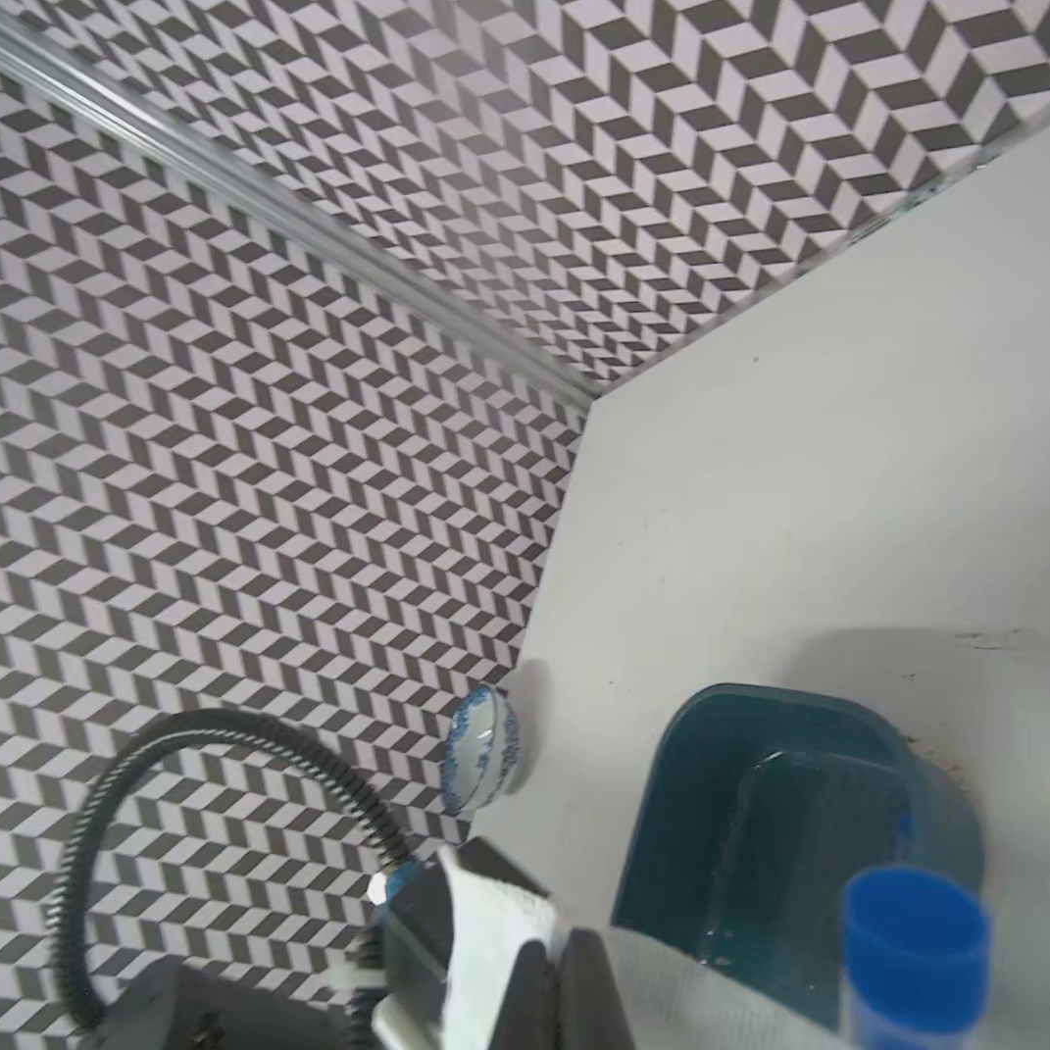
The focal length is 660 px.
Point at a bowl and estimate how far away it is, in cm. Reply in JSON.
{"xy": [486, 728], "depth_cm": 64.3}
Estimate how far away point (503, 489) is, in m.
0.778
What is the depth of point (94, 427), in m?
0.603
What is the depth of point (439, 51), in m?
0.481
